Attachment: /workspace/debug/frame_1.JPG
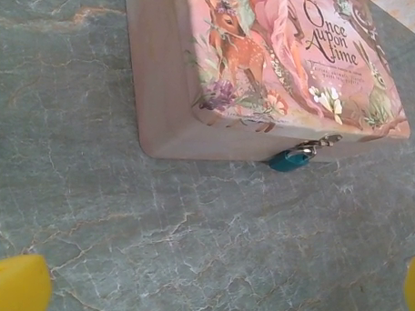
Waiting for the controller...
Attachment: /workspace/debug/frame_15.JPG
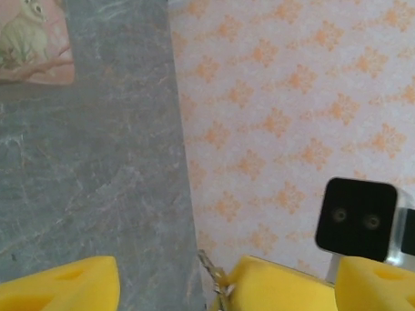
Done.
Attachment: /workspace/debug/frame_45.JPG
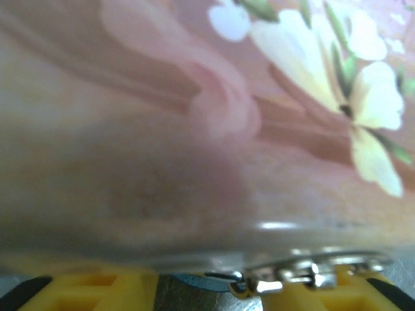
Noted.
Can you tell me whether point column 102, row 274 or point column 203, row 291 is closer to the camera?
point column 102, row 274
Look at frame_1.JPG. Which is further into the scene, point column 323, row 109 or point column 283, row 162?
point column 283, row 162
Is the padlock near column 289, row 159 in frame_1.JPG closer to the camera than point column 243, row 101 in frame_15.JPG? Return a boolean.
True
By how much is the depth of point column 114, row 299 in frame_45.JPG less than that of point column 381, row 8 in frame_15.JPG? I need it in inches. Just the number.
21.9
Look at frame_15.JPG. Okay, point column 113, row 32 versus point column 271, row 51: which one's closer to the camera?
point column 113, row 32
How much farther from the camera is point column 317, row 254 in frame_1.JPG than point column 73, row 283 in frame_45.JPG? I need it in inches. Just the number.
10.6
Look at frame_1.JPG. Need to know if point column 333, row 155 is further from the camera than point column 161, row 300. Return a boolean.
True
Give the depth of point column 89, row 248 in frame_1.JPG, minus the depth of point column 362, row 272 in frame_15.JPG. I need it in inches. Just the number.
5.5
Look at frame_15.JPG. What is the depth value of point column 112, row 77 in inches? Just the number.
19.1
